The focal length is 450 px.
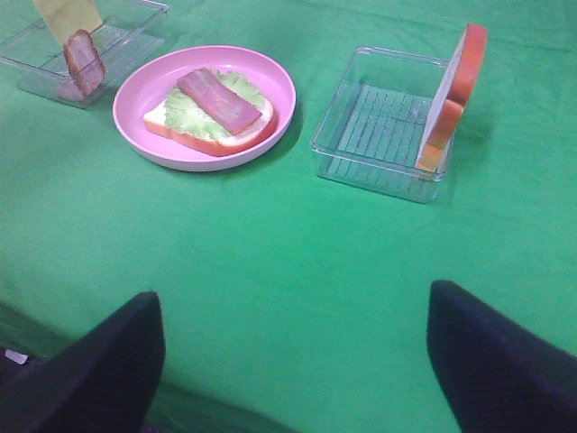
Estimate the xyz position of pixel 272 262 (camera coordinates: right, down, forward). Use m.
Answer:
(-0.014, 0.056, 0.409)

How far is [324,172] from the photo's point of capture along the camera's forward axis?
471mm

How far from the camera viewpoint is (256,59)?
56.4cm

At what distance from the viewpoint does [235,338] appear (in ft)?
1.195

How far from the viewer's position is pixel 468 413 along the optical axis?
0.326 feet

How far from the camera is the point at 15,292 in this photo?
394mm

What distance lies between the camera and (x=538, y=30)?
2.165 feet

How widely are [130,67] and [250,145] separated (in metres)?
0.238

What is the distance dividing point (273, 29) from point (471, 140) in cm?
32.9

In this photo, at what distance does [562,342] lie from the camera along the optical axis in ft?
1.180

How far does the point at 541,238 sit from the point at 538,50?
0.333 m

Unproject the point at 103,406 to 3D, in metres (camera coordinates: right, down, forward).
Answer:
(-0.034, 0.038, 0.084)

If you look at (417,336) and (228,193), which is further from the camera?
(228,193)

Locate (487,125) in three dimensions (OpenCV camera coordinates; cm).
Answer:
(23.1, -8.7, 52.8)

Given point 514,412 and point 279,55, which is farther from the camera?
point 279,55

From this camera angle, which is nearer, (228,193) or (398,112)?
(228,193)

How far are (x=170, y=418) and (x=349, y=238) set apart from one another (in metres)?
0.219

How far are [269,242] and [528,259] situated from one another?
235 millimetres

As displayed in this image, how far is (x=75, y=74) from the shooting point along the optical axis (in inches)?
20.32

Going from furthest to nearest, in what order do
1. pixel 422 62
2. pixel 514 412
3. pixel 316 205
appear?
1. pixel 422 62
2. pixel 316 205
3. pixel 514 412

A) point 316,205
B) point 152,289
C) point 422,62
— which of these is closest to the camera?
point 152,289

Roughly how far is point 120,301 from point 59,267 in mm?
71

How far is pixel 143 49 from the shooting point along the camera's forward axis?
24.67 inches
